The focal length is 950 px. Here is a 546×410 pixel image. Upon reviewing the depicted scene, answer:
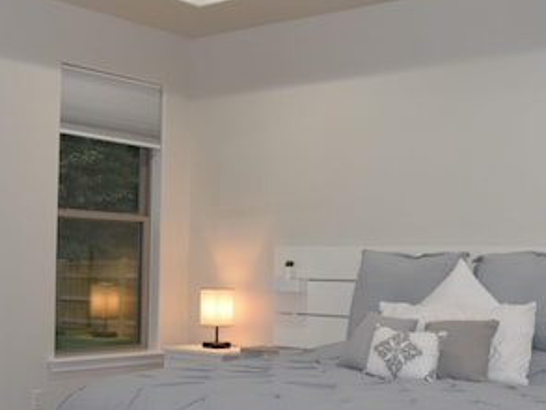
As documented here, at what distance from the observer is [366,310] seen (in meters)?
4.82

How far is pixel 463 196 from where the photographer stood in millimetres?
5068

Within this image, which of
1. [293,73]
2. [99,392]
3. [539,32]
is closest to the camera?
[99,392]

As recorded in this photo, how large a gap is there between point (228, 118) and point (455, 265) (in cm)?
203

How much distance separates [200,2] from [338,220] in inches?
58.7

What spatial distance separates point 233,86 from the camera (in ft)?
19.9

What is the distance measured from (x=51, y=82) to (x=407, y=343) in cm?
261

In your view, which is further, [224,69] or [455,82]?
[224,69]

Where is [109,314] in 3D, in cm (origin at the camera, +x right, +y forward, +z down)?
(-102, 585, 68)

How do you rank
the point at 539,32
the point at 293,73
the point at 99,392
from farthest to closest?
the point at 293,73 → the point at 539,32 → the point at 99,392

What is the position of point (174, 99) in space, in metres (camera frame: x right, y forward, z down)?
(-0.64, 6.16, -0.69)

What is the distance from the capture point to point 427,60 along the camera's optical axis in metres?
5.26

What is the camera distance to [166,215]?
6.05 metres

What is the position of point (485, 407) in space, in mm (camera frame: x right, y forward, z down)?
(735, 3330, 702)

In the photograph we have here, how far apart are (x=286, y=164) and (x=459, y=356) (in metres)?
2.11

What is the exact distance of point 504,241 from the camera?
193 inches

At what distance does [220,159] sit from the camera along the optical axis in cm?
609

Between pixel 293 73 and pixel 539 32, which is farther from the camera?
pixel 293 73

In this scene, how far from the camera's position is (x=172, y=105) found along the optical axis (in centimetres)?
615

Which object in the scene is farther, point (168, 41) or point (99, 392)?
point (168, 41)

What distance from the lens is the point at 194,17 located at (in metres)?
5.73

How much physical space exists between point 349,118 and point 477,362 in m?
1.98

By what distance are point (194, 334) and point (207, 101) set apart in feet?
5.01
